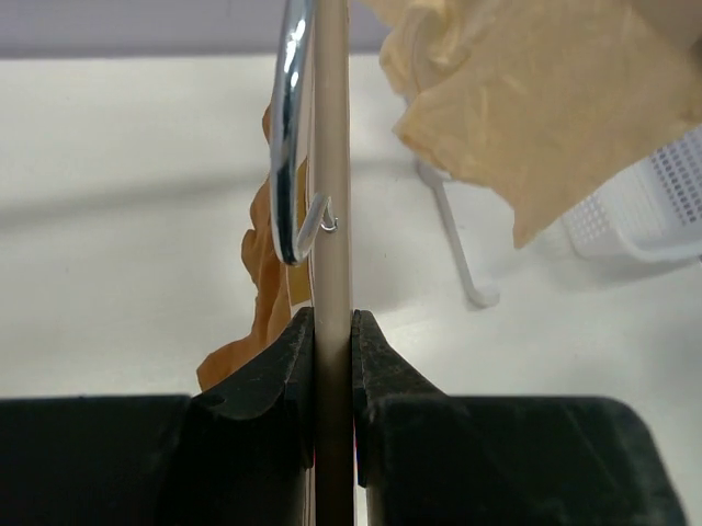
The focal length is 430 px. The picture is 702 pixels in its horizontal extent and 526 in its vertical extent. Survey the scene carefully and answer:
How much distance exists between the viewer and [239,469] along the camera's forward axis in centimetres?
5.4

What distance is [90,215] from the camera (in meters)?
0.424

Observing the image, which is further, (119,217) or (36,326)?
(119,217)

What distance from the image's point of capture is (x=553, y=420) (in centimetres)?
3.2

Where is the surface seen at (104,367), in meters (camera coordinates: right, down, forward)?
(-0.227, 0.090, 0.386)

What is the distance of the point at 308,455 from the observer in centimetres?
10.5

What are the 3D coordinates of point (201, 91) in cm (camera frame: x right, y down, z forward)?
(-18.0, -20.9, 50.2)

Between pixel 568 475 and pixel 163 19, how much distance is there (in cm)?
56.1

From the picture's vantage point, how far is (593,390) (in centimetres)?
52.1

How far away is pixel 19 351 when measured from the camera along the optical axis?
1.220 feet

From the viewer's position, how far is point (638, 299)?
0.587 m

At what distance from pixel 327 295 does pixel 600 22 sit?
26.7 cm

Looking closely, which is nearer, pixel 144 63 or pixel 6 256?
pixel 6 256

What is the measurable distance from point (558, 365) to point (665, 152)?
1.290ft

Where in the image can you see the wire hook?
[291,132]

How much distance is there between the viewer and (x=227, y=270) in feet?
1.460

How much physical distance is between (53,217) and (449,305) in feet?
1.392

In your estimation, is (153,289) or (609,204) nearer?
(153,289)
